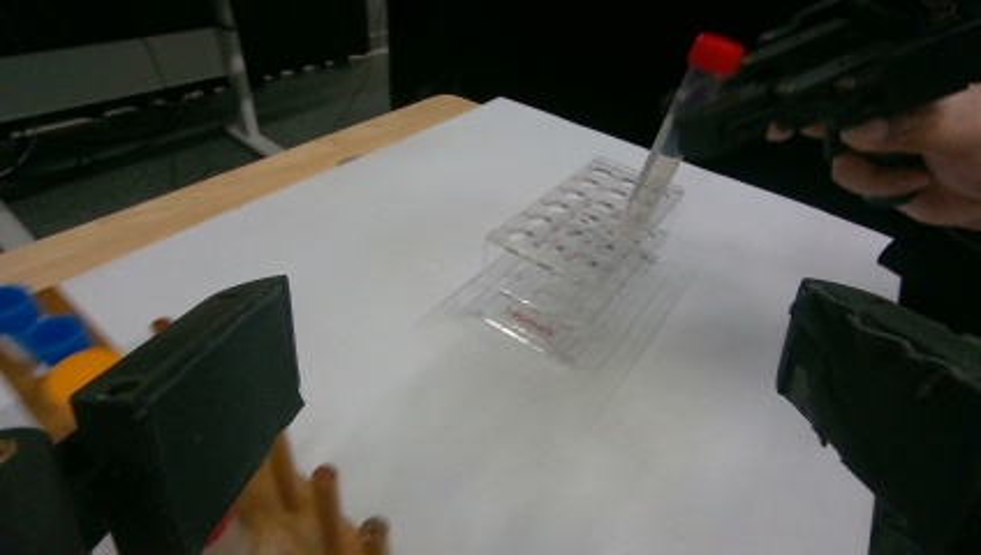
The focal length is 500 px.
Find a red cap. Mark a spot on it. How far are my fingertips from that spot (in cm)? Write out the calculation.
Where the fingertips would meet: pixel (533, 311), depth ≈ 11.4 cm
Red cap: pixel (716, 52), depth ≈ 21.7 cm
Forward = object depth - fingertip depth = 21.7 - 11.4 = 10.3 cm
Right of the fingertips ≈ 8.9 cm
Down from the fingertips ≈ -10.6 cm
Total distance = sqrt(forward^2 + right^2 + down^2) = sqrt(10.3^2 + 8.9^2 + (-10.6)^2) = 17.3 cm
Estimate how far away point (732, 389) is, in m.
0.333
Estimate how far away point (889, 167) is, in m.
0.255
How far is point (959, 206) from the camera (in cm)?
26.0
